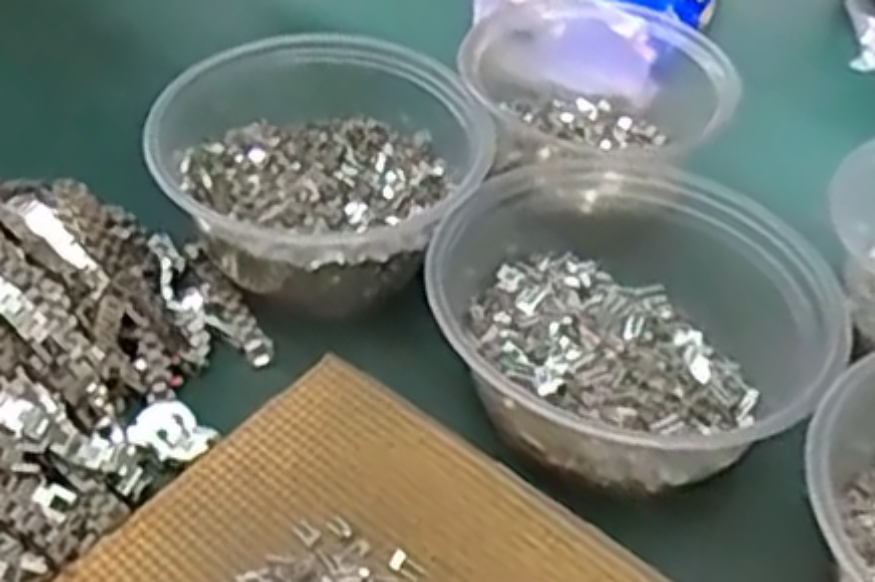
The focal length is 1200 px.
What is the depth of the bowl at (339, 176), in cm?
50.1
